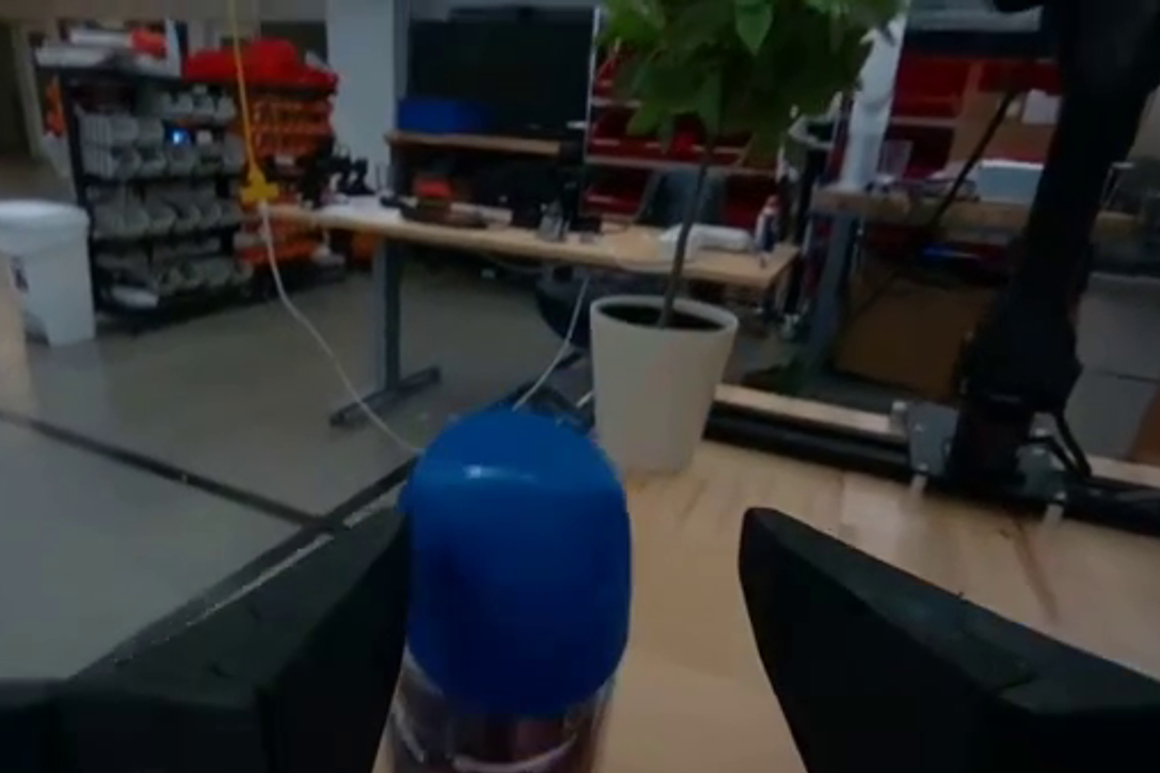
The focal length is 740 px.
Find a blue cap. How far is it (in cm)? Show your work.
Location: (513, 490)
Opposite edges: (511, 412), (525, 713)
Size in the image = sqrt((525 - 511)^2 + (713 - 412)^2) = 301 px
Physical size ≈ 5.1 cm
Distance = focal length * physical size / size in the image = 740 * 5.1 / 301 = 12.5 cm
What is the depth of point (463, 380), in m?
3.509
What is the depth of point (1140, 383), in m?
3.696
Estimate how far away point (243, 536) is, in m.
2.129
